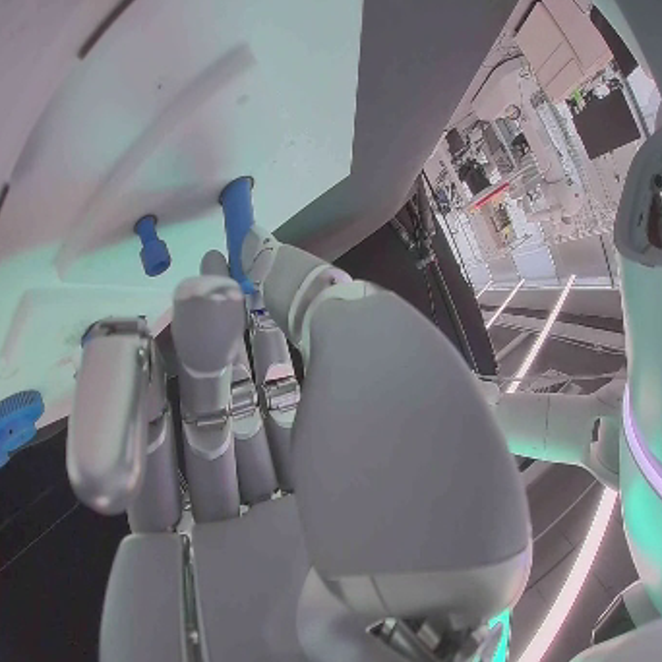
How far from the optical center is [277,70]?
0.281 feet

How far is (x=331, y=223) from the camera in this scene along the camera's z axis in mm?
343

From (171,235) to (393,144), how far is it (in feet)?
0.688

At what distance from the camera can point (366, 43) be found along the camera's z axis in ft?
0.322

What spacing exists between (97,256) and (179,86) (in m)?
0.077

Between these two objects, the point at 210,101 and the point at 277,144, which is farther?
the point at 277,144

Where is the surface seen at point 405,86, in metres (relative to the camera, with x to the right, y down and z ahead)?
(0.053, -0.137, 0.150)

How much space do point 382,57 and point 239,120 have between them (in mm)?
84

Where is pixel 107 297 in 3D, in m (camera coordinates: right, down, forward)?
(-0.133, -0.017, 0.122)

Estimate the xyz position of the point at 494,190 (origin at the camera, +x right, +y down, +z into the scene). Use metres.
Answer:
(1.813, -1.246, 2.427)

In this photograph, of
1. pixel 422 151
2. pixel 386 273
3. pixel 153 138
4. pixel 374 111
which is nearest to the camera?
pixel 153 138

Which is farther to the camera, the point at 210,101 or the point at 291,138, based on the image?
the point at 291,138

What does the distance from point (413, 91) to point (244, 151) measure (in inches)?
5.32

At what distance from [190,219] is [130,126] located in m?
0.068

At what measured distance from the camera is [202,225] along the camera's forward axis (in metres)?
0.141

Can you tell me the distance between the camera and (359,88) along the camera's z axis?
0.419ft

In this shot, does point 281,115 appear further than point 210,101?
Yes

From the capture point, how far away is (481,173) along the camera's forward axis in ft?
8.300

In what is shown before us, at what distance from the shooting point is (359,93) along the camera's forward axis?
0.434 feet

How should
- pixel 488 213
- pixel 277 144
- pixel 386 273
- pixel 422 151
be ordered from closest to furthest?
pixel 277 144, pixel 422 151, pixel 386 273, pixel 488 213

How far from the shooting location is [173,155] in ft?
0.276

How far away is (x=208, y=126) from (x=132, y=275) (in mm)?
89

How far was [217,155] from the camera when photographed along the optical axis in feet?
0.342
